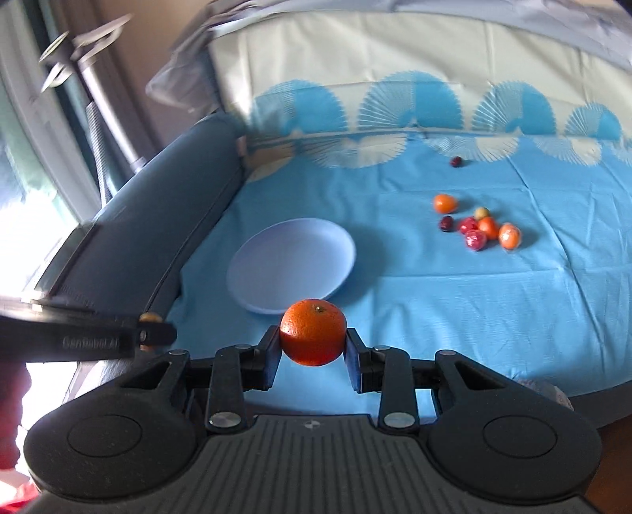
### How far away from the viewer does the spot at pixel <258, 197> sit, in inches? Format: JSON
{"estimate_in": 25.6}

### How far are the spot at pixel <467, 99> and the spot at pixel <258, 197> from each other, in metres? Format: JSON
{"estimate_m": 0.575}

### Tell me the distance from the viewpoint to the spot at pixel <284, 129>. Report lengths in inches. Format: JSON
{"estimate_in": 28.5}

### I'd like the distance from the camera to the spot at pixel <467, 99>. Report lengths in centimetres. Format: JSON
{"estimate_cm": 57.8}

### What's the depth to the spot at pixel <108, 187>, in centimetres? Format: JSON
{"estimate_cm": 75.4}

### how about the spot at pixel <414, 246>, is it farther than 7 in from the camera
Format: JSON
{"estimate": true}

